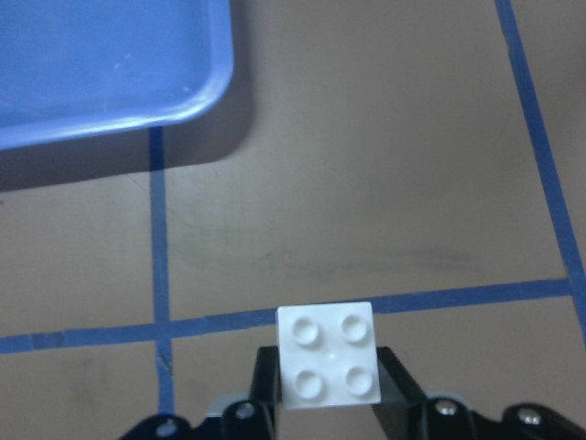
Input: What distance separates the surface at <385, 412> from the camera?
1) 0.14 meters
2) 0.08 meters
Output: 1
Input: is the surface at <464, 62> closer than 0.2 meters to the camera
1) No
2) Yes
Output: 1
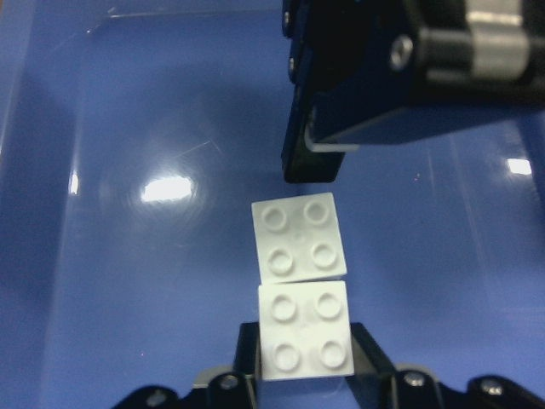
Input: What distance separates the surface at <427, 22> from the camera?
1) 0.08 meters
2) 0.03 meters
3) 0.05 meters
4) 0.04 meters
Output: 3
Input: is the surface at <283, 230> closer than 0.1 meters to the camera
1) No
2) Yes
Output: 1
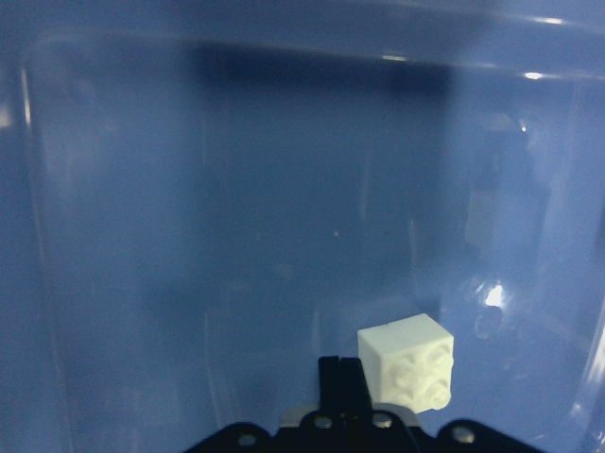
Input: What distance separates the surface at <190, 89> from the camera?
1) 0.13 meters
2) 0.09 meters
Output: 1
Input: is the surface at <444, 30> closer than 0.3 meters to the camera
1) Yes
2) No
Output: 1
